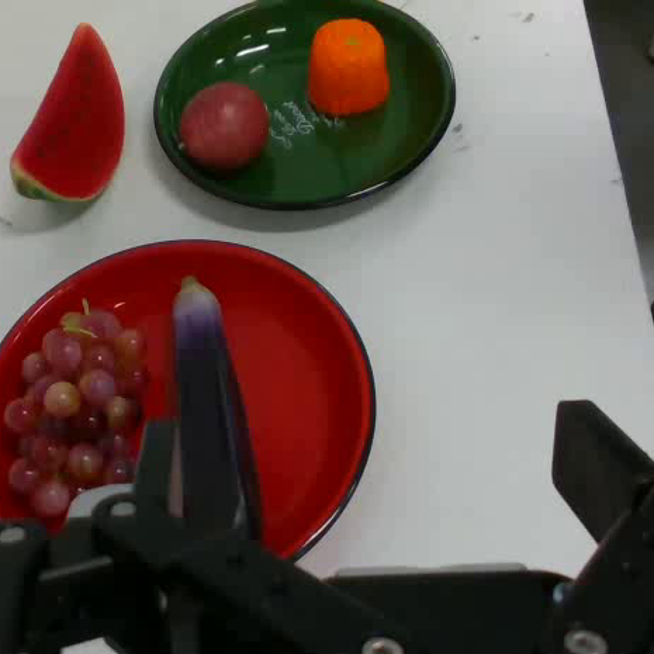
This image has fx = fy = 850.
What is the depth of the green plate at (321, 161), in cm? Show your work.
Real size ≈ 21.5 cm
Edges: (155, 104), (453, 104)
Size in pixels = 453 - 155 = 298 px
Distance from the camera = focal length · real size / size in pixels = 850 · 21.5 / 298 = 61.3 cm
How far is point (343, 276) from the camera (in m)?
0.566
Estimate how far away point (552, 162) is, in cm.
59.7
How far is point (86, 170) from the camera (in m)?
0.605
